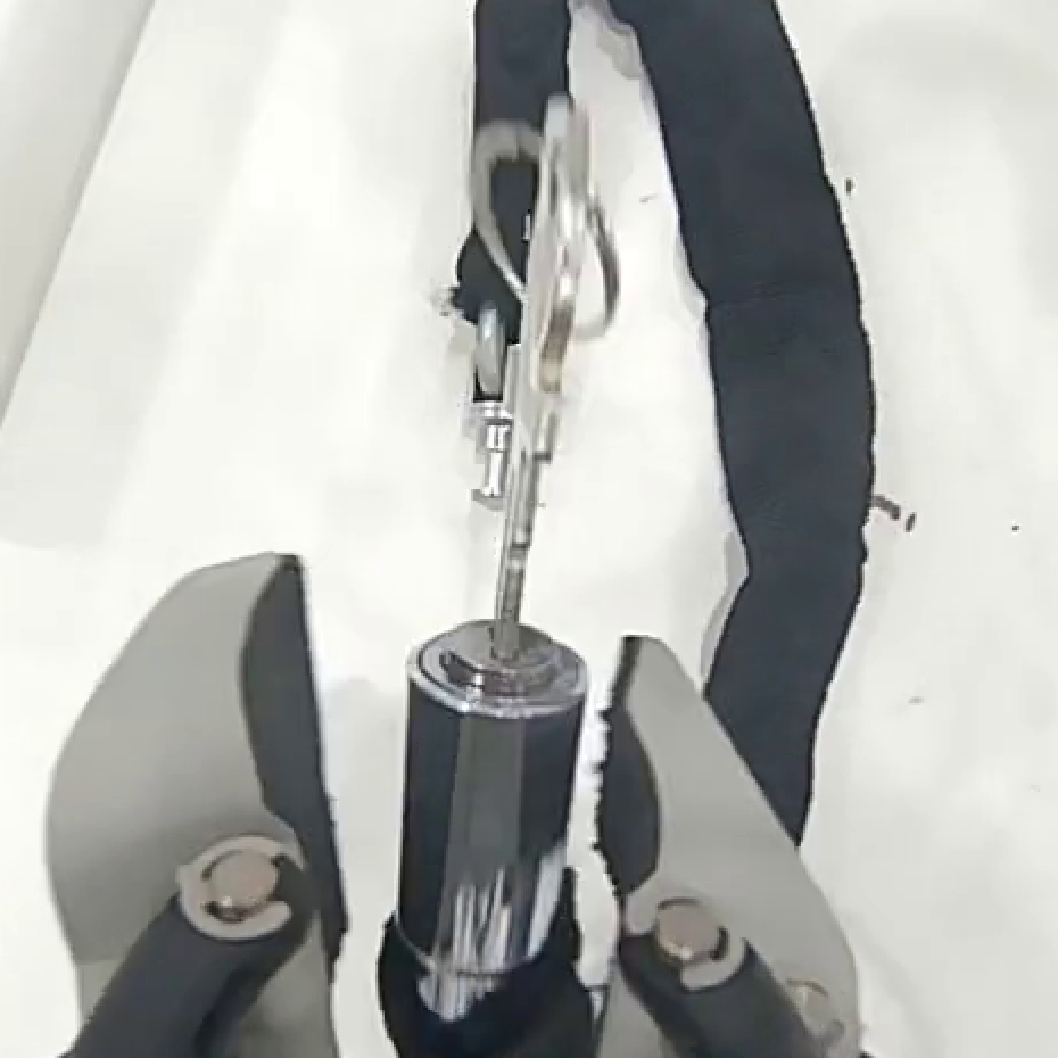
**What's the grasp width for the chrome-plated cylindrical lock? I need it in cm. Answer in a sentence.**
My estimate is 1.5 cm.

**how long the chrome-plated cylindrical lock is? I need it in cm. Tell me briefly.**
Somewhere around 3.4 cm.

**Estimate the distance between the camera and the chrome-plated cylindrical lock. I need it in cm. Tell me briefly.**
9.4 cm or so.

